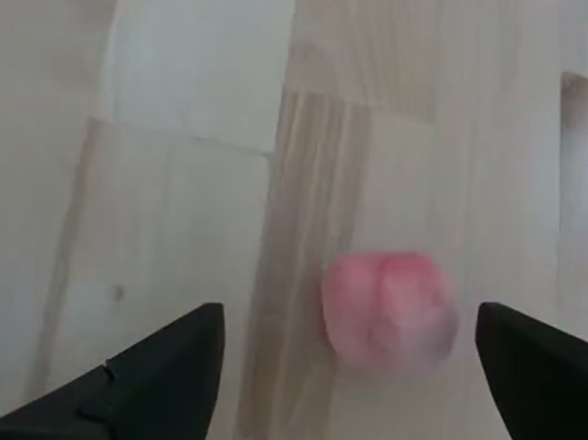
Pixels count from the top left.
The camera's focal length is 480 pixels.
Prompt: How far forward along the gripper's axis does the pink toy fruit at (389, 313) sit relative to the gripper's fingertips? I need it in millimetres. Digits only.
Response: 7

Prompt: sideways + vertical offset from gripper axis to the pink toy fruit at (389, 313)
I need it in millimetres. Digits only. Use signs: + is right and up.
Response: [8, 0]

